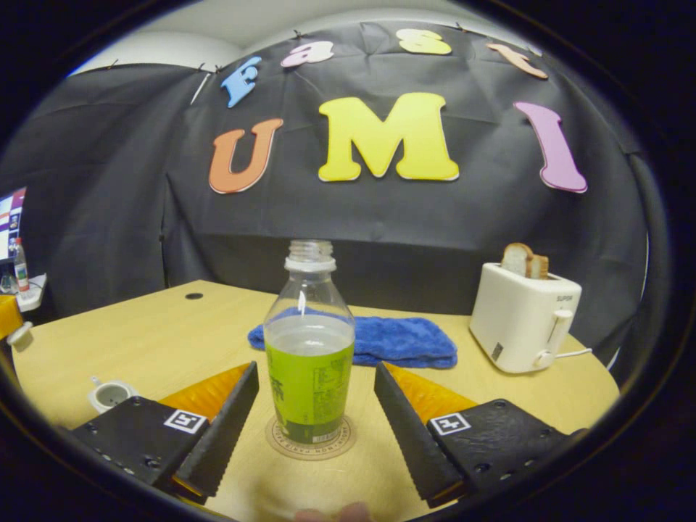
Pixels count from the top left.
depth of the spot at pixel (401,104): 50.1 centimetres.
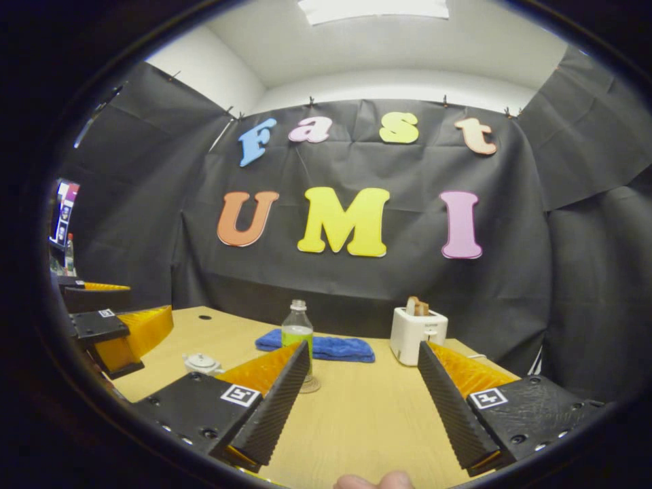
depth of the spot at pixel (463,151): 82.0 centimetres.
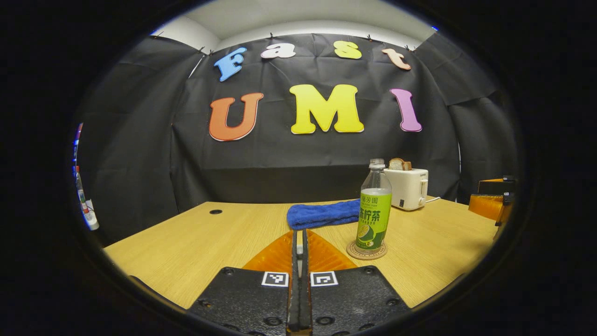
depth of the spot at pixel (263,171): 63.6 centimetres.
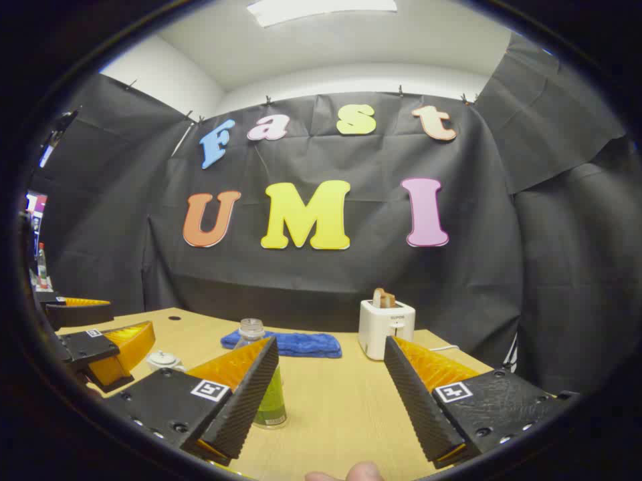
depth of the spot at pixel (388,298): 56.3 centimetres.
